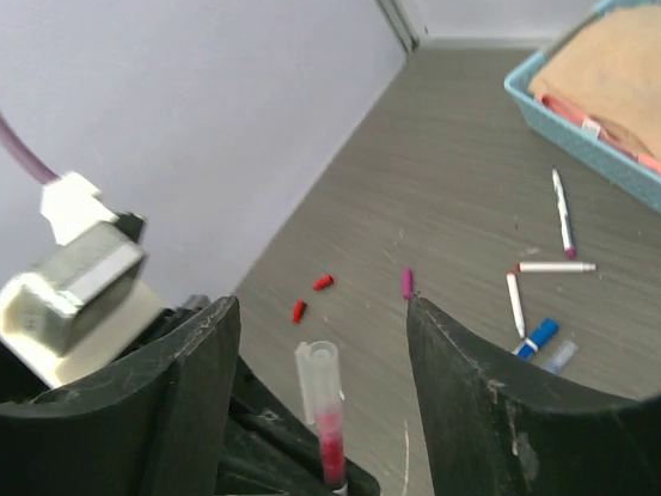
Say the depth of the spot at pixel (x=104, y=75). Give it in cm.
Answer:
65.9
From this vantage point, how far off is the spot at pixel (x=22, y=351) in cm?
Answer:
18.3
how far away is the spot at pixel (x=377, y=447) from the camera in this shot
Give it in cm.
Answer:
53.9
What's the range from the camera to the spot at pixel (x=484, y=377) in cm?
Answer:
8.1
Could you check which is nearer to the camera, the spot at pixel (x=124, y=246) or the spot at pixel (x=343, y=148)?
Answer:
spot at pixel (x=124, y=246)
